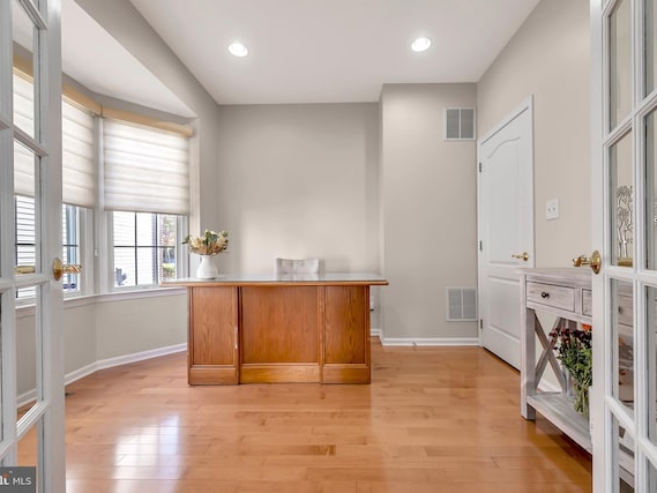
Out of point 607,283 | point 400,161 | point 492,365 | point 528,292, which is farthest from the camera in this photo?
point 400,161

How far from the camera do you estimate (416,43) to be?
308 cm

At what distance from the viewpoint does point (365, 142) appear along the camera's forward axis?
433 cm

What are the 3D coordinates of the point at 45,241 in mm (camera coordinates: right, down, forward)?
(-719, -12, 919)

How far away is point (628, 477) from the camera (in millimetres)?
851

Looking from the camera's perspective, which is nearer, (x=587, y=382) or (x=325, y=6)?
(x=587, y=382)

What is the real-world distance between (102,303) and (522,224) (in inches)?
141

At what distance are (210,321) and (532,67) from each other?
3062 millimetres

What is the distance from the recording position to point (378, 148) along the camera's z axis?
170 inches

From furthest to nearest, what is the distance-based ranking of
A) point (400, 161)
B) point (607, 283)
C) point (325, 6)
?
point (400, 161), point (325, 6), point (607, 283)

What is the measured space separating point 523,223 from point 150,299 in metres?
3.39

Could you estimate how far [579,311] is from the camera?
1.65 m

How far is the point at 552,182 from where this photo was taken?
2497 mm

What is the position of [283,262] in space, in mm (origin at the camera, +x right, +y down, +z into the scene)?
(-465, 166, 3746)

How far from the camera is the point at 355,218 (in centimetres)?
434

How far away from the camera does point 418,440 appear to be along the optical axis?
6.25 ft

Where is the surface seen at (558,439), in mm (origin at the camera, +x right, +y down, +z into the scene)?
(1200, 1007, 1910)

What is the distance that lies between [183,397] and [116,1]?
2705 mm

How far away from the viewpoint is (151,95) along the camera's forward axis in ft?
10.8

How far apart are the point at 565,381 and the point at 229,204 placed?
363 cm

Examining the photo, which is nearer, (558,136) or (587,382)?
(587,382)

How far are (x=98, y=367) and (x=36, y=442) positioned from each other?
2664 mm

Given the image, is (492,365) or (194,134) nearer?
(492,365)
